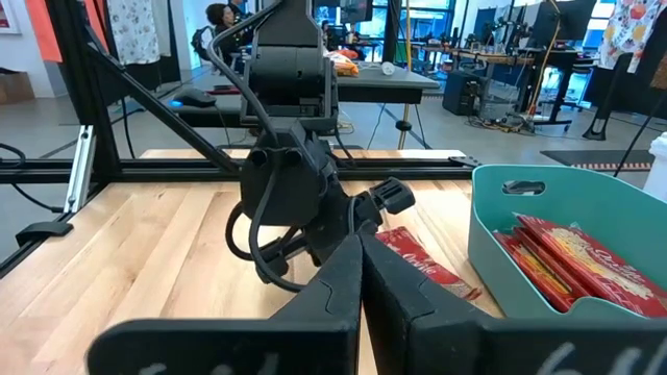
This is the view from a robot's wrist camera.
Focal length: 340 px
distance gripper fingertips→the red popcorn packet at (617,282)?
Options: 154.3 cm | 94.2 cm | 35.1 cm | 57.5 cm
35.1 cm

